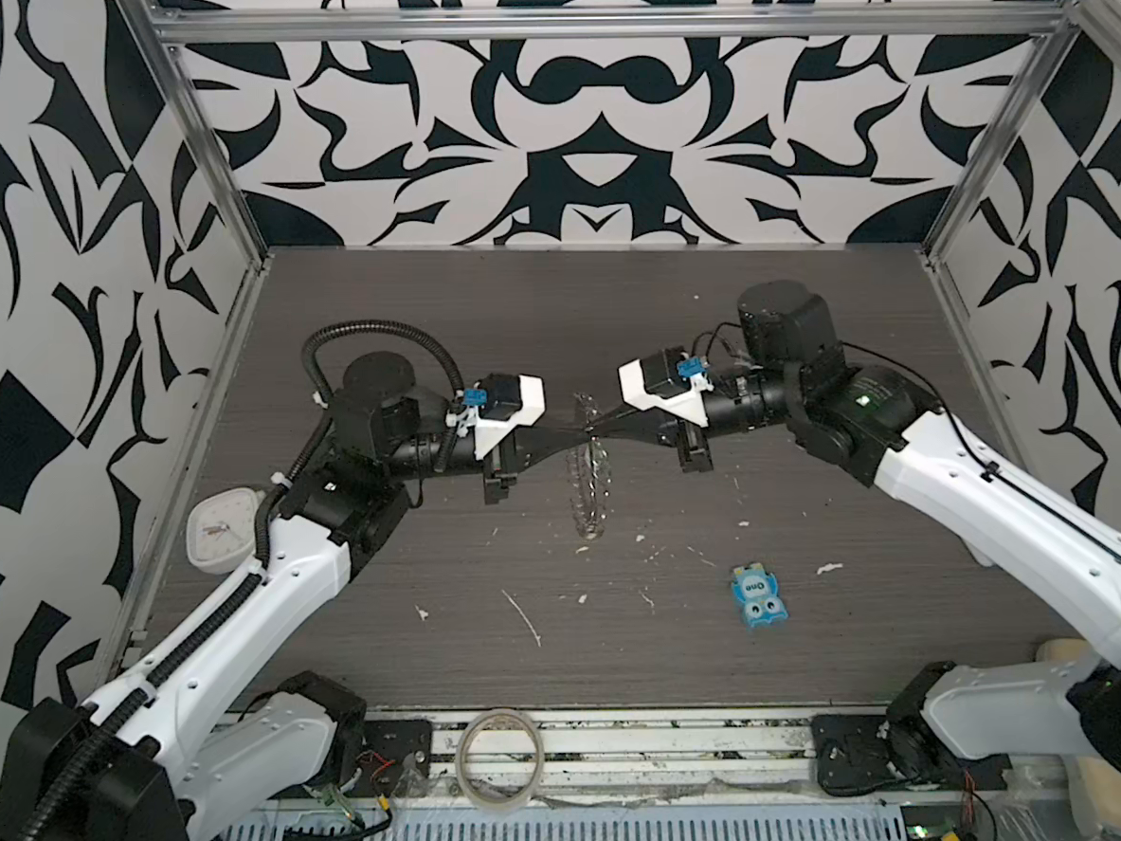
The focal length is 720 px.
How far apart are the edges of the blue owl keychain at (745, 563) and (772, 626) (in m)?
0.075
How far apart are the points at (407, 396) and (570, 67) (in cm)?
63.0
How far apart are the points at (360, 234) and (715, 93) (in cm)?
63.9
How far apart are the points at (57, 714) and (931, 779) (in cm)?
71.5
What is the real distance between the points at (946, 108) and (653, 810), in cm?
101.0
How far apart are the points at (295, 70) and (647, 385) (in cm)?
76.1
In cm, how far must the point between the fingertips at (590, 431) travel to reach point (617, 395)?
10.5
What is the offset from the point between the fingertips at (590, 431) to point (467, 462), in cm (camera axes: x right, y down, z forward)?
-10.9, 2.2, -2.8
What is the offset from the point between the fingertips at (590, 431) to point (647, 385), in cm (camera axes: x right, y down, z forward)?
4.0, -5.2, -10.6
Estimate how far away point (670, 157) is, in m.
1.147
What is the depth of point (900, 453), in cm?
51.0
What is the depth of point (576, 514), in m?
0.931
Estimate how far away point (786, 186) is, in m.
1.193
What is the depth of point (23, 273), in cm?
74.2
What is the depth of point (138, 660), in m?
0.444
